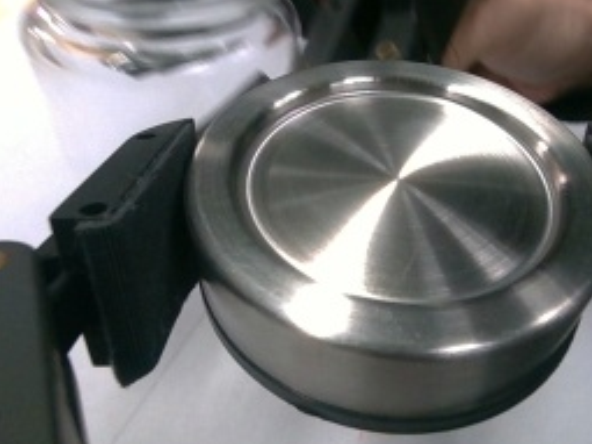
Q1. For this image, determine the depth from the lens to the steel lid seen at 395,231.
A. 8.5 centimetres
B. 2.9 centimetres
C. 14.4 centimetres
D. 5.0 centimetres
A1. A.

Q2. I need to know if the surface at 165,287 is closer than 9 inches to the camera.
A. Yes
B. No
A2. A.

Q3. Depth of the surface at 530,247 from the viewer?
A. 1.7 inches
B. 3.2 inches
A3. B.

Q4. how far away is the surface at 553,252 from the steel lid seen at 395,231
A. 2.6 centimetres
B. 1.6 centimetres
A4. A.

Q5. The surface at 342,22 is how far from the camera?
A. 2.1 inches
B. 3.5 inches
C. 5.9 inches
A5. C.

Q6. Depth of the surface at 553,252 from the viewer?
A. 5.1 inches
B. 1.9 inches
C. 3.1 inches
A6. C.

